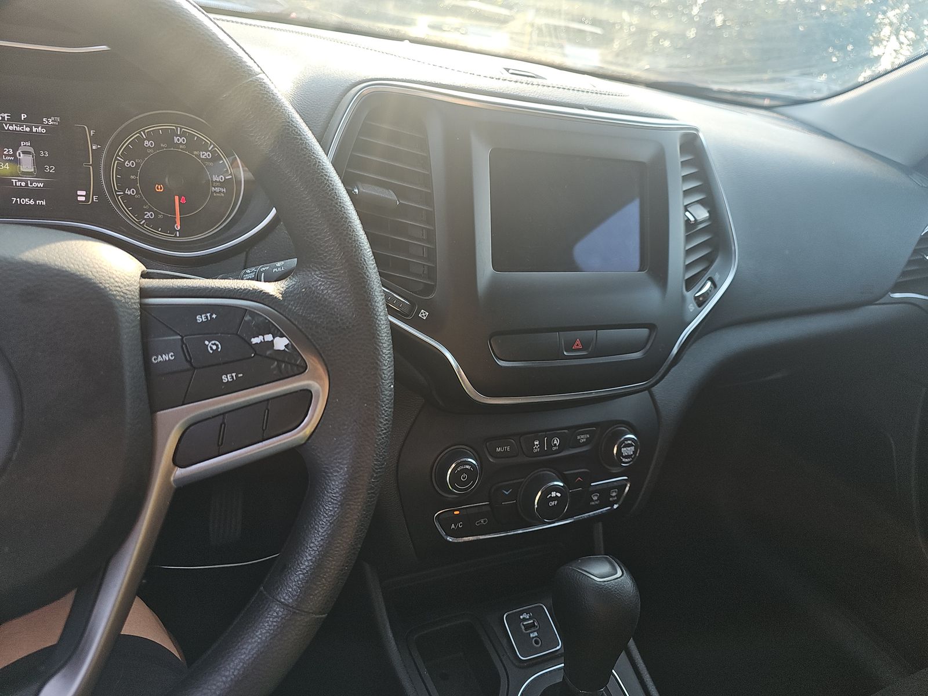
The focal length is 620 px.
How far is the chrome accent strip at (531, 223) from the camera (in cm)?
52.5
